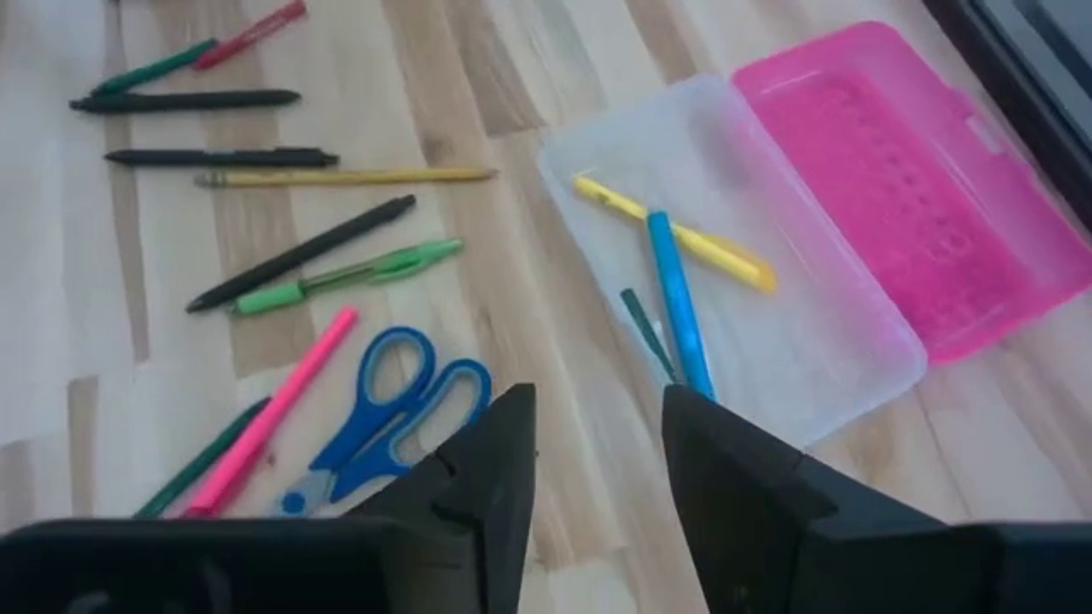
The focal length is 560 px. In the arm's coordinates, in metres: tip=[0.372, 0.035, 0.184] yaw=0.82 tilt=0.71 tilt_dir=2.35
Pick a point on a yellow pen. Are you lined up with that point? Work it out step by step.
Yellow pen: at (726, 254)
Spot straight below the gripper: (554, 474)
Error right in the image ≈ 0.103 m
Error up in the image ≈ 0.127 m
Image right, in the arm's axes = (cos(yaw), sin(yaw)) = (cos(0.82), sin(0.82)) = (0.682, 0.731)
Image up, in the arm's axes = (-sin(yaw), cos(yaw)) = (-0.731, 0.682)
Move = error right × image right + error up × image up = 0.103 × (0.682, 0.731) + 0.127 × (-0.731, 0.682) = (-0.023, 0.162) m
New position = tip + move = (0.372, 0.035) + (-0.023, 0.162) = (0.349, 0.197) m
Distance to move = √((-0.023)² + 0.162²) = 0.164 m
Lined up (within 0.02 m)? 0.164 ≥ 0.02, so no
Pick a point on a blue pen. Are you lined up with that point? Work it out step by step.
Blue pen: at (669, 263)
Spot straight below the gripper: (554, 474)
Error right in the image ≈ 0.066 m
Error up in the image ≈ 0.117 m
Image right, in the arm's axes = (cos(yaw), sin(yaw)) = (cos(0.82), sin(0.82)) = (0.682, 0.731)
Image up, in the arm's axes = (-sin(yaw), cos(yaw)) = (-0.731, 0.682)
Move = error right × image right + error up × image up = 0.066 × (0.682, 0.731) + 0.117 × (-0.731, 0.682) = (-0.041, 0.128) m
New position = tip + move = (0.372, 0.035) + (-0.041, 0.128) = (0.331, 0.163) m
Distance to move = √((-0.041)² + 0.128²) = 0.134 m
Lined up (within 0.02 m)? 0.134 ≥ 0.02, so no
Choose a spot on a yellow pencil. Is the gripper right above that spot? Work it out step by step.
Yellow pencil: at (400, 176)
Spot straight below the gripper: (554, 474)
Error right in the image ≈ -0.098 m
Error up in the image ≈ 0.180 m
Image right, in the arm's axes = (cos(yaw), sin(yaw)) = (cos(0.82), sin(0.82)) = (0.682, 0.731)
Image up, in the arm's axes = (-sin(yaw), cos(yaw)) = (-0.731, 0.682)
Move = error right × image right + error up × image up = -0.098 × (0.682, 0.731) + 0.180 × (-0.731, 0.682) = (-0.198, 0.051) m
New position = tip + move = (0.372, 0.035) + (-0.198, 0.051) = (0.174, 0.086) m
Distance to move = √((-0.198)² + 0.051²) = 0.204 m
Lined up (within 0.02 m)? 0.204 ≥ 0.02, so no
